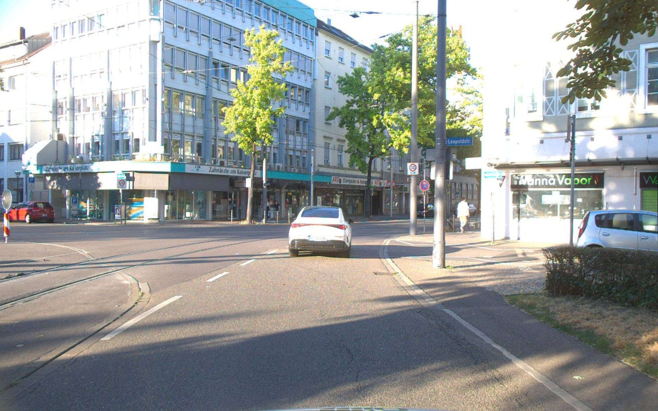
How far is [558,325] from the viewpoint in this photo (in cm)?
718

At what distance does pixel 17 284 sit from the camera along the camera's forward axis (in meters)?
10.1

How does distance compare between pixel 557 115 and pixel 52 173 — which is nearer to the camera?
pixel 557 115

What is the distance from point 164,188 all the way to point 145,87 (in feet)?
25.3

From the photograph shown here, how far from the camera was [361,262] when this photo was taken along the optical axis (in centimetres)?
1536

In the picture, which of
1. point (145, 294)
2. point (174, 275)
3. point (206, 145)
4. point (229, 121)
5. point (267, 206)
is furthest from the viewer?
point (267, 206)

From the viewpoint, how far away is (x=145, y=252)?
16699 mm

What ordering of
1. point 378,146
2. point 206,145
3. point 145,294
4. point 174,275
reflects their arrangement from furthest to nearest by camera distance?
1. point 378,146
2. point 206,145
3. point 174,275
4. point 145,294

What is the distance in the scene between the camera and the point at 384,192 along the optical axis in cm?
6780

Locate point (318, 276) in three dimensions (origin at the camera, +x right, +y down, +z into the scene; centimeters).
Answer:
(-35, 154, 1201)

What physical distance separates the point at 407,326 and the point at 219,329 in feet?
7.81

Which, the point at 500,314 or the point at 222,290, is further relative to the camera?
the point at 222,290

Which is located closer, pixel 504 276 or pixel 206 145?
pixel 504 276

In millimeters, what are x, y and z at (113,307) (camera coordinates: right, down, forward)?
(-3213, 1453, 8051)

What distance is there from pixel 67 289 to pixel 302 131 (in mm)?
45300

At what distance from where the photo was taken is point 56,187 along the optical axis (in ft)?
135

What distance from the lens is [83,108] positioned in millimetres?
43578

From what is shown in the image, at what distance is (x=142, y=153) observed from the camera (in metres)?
36.8

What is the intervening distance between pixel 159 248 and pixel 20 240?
6.59 m

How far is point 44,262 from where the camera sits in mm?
13272

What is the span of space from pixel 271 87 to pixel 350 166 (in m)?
16.7

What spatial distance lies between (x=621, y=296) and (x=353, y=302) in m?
4.04

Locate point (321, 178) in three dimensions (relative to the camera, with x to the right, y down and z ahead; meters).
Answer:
(-1.16, -2.16, 52.34)
